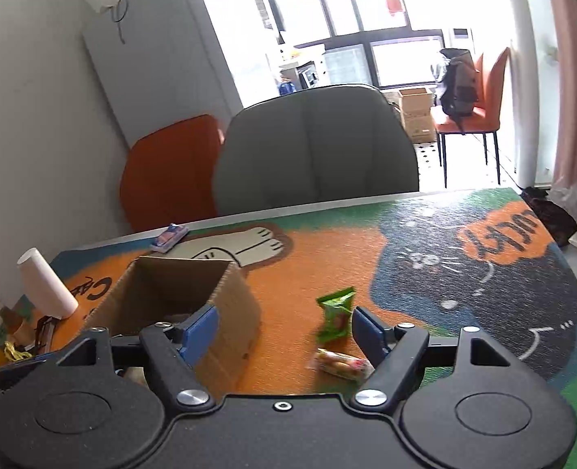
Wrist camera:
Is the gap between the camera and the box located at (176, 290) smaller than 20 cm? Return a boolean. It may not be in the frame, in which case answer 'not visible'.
False

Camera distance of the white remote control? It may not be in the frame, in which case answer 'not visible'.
not visible

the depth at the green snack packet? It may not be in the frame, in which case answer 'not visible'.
About 30.1 cm.

